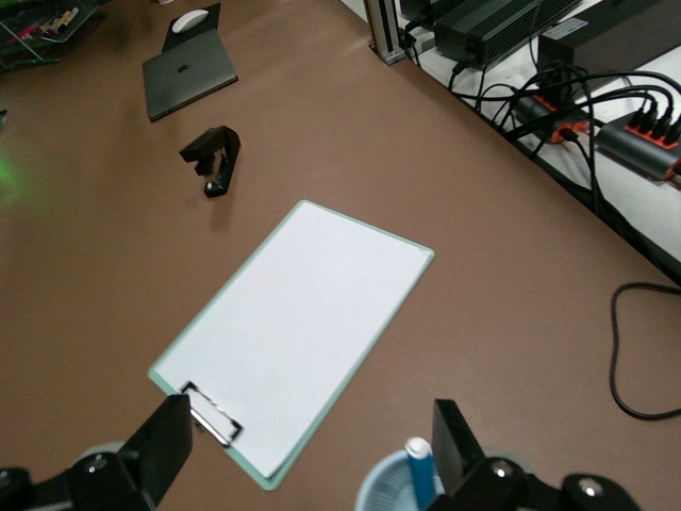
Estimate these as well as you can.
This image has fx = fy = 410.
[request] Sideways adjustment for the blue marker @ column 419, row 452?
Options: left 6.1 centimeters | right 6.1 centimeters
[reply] right 6.1 centimeters
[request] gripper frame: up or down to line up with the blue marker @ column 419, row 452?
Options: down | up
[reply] down
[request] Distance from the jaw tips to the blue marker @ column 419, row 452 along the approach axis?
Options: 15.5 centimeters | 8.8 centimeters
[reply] 8.8 centimeters
